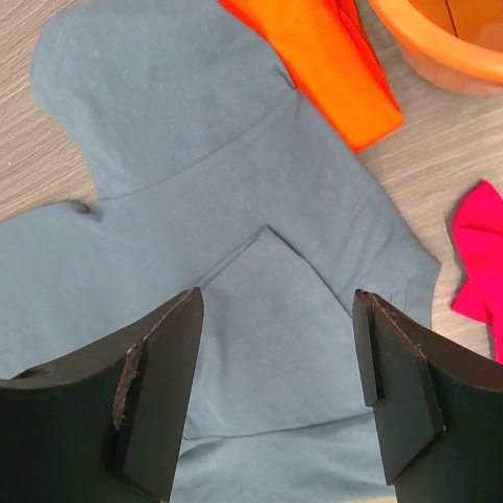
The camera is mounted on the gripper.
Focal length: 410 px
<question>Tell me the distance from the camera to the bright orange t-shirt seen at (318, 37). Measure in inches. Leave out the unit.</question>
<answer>11.2</answer>
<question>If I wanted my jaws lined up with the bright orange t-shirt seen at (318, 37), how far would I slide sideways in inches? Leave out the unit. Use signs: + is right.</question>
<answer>1.0</answer>
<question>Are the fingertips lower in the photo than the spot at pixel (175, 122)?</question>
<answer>yes</answer>
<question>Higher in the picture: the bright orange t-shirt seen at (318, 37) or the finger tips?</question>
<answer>the bright orange t-shirt seen at (318, 37)</answer>
